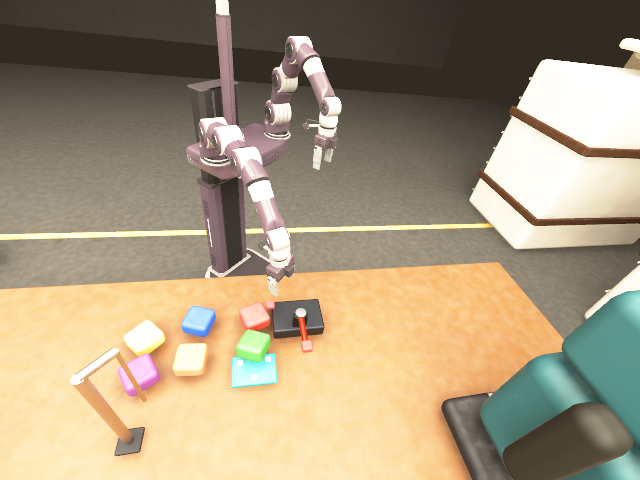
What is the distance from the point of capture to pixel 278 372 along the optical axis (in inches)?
39.41

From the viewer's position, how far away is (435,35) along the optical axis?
8884 mm

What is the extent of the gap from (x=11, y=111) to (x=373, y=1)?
815.4cm

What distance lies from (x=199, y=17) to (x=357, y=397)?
9477mm

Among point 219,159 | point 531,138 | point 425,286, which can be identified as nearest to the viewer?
point 219,159

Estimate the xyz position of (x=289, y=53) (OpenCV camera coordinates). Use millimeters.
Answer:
(-115, -703, 1170)

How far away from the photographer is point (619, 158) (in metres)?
2.384

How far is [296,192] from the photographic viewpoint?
3.255 m

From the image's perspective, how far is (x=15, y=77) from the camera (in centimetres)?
472.7

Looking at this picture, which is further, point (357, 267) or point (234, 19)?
point (234, 19)

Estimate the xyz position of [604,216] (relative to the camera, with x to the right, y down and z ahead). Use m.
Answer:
(2.594, -0.214, 2.829)

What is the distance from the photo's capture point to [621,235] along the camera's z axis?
3083 millimetres

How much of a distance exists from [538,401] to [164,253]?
2.396 m

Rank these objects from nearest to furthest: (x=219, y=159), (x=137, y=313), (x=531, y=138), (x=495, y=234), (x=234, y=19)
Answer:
1. (x=137, y=313)
2. (x=219, y=159)
3. (x=531, y=138)
4. (x=495, y=234)
5. (x=234, y=19)

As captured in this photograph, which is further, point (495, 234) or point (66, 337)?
point (495, 234)

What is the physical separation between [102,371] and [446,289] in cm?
130.4

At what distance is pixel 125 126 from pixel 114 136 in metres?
0.312

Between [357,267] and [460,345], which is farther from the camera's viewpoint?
[357,267]

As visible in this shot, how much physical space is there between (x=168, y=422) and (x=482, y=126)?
644.7cm

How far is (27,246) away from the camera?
227.0 centimetres

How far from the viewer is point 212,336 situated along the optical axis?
106.7 cm

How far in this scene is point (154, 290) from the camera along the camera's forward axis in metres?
1.181

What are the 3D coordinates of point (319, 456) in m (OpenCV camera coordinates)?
(-0.001, 0.587, 0.841)
